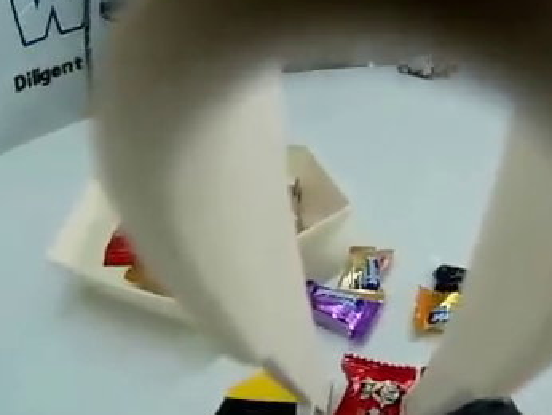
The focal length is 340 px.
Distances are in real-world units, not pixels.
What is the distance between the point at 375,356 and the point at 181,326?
10.0 cm

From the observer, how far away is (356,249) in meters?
0.197

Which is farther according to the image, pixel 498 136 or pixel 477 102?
pixel 477 102

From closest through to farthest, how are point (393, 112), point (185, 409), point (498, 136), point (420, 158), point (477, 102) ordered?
point (185, 409) → point (420, 158) → point (498, 136) → point (393, 112) → point (477, 102)

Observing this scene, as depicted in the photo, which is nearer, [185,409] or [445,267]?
[185,409]

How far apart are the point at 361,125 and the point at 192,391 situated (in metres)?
0.410

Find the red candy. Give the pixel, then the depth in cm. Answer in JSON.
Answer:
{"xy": [366, 414], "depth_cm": 10.0}

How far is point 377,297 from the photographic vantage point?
161mm

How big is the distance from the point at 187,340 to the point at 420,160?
29.5 cm

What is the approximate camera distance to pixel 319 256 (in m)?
0.183

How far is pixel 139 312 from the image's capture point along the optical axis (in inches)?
7.00

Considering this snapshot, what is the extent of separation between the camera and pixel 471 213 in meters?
0.239

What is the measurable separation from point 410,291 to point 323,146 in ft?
0.801

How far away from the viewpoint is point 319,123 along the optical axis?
470mm

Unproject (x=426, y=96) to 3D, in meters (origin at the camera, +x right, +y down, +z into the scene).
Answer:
(0.322, -0.252, 0.665)

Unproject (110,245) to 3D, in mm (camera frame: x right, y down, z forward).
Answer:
(-111, 23, 204)

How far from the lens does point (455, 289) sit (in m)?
0.152

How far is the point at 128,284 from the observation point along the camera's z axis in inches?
6.74
